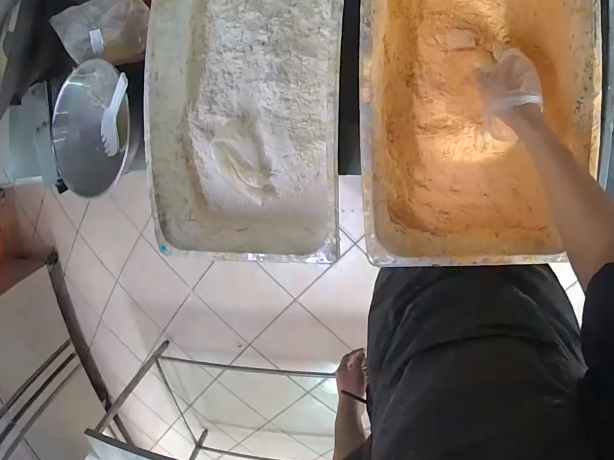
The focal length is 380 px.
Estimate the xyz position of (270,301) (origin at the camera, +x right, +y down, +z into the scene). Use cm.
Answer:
(-17.6, 31.7, 171.3)

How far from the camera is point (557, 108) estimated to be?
47.5 cm

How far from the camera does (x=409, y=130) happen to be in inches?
22.05

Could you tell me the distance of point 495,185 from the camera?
0.551 metres

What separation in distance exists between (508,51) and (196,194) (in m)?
0.558

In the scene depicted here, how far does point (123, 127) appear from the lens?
0.663 meters

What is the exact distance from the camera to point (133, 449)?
6.900 feet

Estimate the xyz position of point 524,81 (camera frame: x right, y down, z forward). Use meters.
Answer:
(0.263, -0.199, 0.399)

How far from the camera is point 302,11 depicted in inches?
21.64

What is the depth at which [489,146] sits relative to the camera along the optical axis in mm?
528

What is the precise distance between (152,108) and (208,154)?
0.139 metres

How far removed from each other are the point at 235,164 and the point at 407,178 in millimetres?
279

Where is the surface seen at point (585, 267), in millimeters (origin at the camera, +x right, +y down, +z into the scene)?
(297, 39, 328)

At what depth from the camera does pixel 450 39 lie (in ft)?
1.613

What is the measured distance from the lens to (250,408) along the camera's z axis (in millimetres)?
1959
